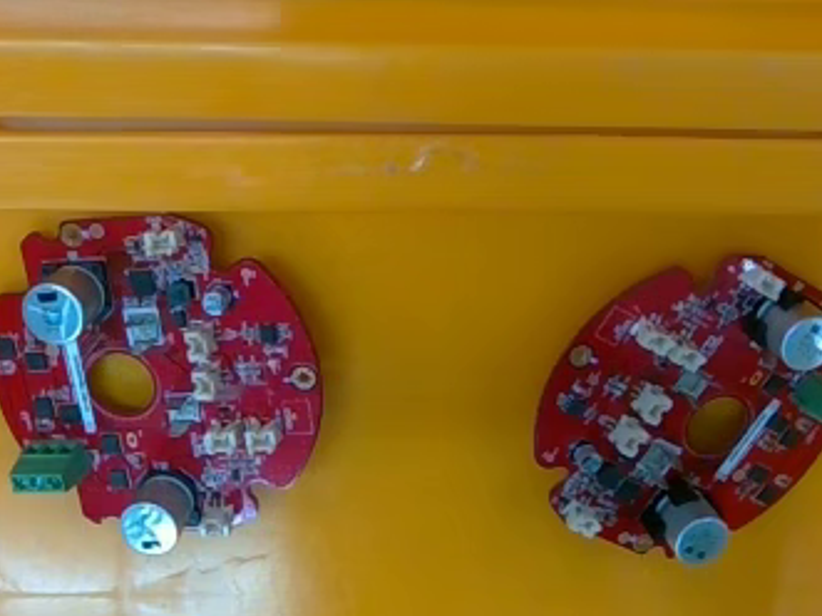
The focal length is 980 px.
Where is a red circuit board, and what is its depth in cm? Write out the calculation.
Location: (604, 376)
Endpoints: (569, 525), (808, 286)
Size in the image = sqrt((808 - 569)^2 + (525 - 286)^2) = 338 px
Actual size: about 9.1 cm
Distance from the camera = focal length * actual size / size in the image = 980 * 9.1 / 338 = 26.4 cm
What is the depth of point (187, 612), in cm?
29.5
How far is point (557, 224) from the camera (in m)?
0.256
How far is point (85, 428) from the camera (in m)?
0.267
